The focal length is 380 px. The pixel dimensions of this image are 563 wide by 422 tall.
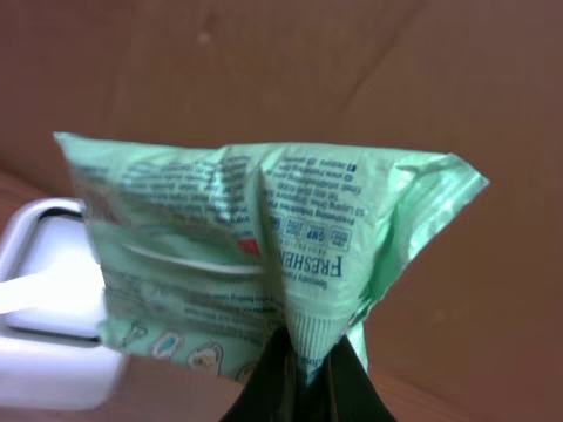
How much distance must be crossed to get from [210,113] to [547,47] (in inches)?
8.41

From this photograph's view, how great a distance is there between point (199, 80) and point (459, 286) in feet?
0.876

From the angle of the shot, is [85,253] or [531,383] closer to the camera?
[85,253]

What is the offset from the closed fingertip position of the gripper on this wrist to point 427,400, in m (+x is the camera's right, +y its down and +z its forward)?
(0.155, 0.178, 0.316)

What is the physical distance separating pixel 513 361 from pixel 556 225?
0.604 feet

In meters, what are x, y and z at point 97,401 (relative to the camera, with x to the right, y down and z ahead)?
(-0.125, 0.131, 0.272)

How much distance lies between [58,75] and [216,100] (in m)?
0.125

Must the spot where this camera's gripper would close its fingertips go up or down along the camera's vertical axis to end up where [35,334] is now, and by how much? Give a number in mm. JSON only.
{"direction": "down", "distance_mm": 40}

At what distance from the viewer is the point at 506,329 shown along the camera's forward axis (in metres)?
0.338

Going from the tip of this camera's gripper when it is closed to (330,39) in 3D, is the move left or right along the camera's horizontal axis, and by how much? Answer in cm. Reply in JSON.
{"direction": "right", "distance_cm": 2.1}

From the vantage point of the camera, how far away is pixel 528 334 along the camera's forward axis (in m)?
0.335

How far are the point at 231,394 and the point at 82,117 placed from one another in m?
0.258

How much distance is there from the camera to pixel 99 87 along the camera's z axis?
29.2 centimetres

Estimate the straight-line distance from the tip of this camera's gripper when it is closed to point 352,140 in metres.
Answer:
0.189

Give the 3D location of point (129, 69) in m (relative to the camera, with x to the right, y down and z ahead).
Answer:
(-0.106, -0.099, 0.276)

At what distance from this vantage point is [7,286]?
24.5 centimetres

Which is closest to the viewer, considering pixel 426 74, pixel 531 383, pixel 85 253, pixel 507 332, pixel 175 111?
pixel 426 74

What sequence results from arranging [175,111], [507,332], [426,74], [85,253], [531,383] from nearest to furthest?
1. [426,74]
2. [85,253]
3. [175,111]
4. [507,332]
5. [531,383]

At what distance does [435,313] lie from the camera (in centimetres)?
34.9

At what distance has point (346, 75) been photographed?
23.3 cm

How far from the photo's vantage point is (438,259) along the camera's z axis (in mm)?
306

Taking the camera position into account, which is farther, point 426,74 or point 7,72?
point 7,72

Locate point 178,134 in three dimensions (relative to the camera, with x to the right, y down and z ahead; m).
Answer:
(-0.077, -0.059, 0.298)

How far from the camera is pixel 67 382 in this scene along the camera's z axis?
25.2 centimetres

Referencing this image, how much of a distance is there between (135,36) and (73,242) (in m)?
0.142

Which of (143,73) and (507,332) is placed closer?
(143,73)

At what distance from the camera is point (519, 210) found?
257mm
